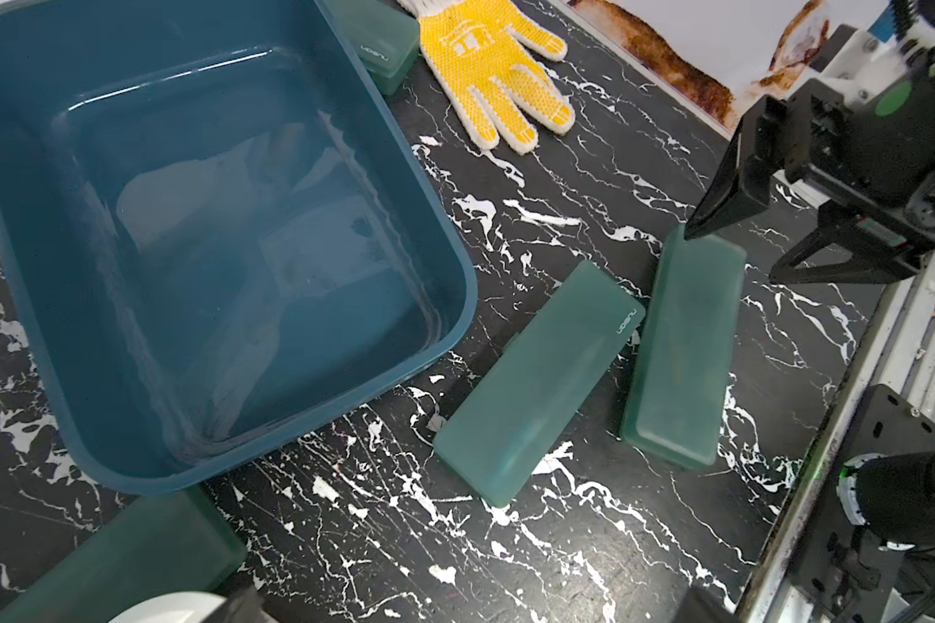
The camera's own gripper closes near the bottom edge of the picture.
How far off is the glossy teal storage box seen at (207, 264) from the hand's fingertips, in millimeters?
Answer:
344 mm
